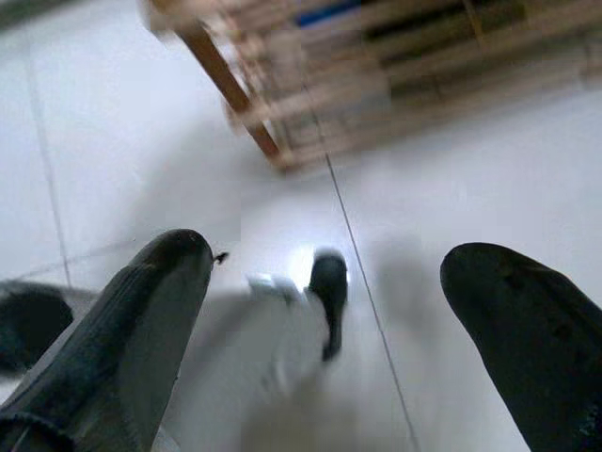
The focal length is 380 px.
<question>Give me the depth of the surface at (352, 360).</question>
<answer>The surface at (352, 360) sits about 61.3 cm away.</answer>
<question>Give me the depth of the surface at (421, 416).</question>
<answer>The surface at (421, 416) sits about 57.9 cm away.</answer>
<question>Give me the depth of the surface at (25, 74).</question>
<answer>The surface at (25, 74) sits about 85.1 cm away.</answer>
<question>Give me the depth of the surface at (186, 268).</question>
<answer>The surface at (186, 268) sits about 8.7 cm away.</answer>
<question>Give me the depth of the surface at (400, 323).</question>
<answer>The surface at (400, 323) sits about 60.4 cm away.</answer>
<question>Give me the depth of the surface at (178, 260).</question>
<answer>The surface at (178, 260) sits about 8.4 cm away.</answer>
